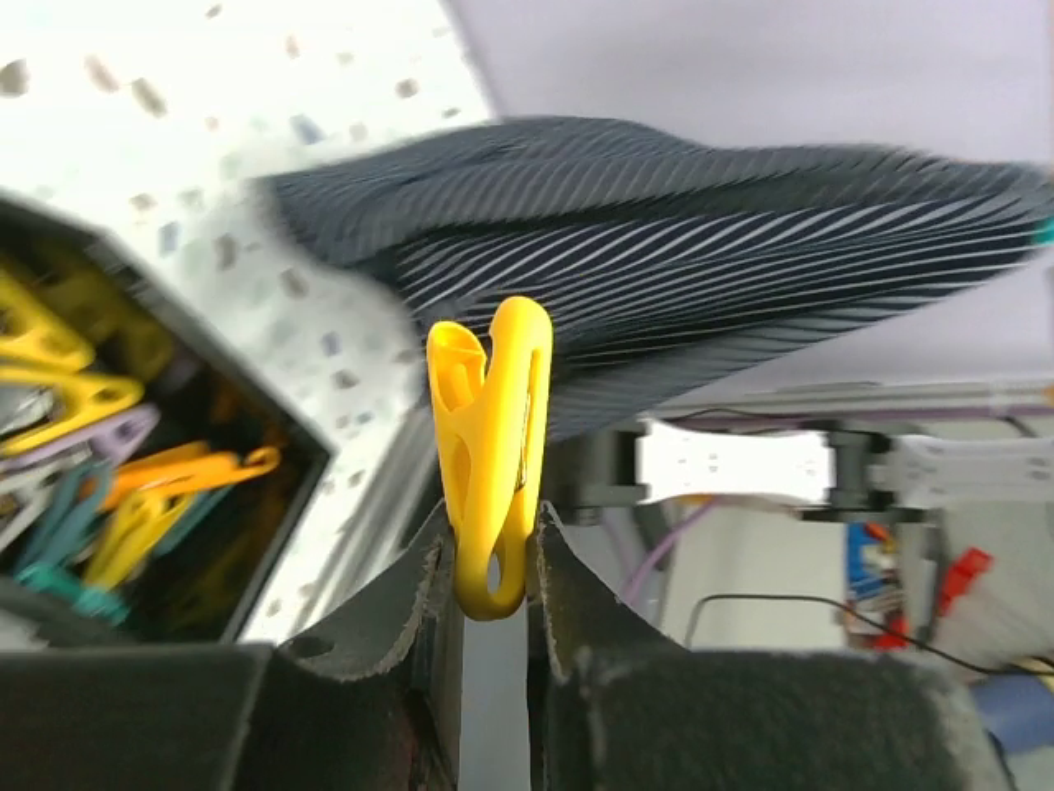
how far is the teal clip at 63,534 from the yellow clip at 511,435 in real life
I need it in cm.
24.3 centimetres.
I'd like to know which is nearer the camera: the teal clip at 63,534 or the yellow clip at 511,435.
The yellow clip.
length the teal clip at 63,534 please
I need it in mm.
45 millimetres.
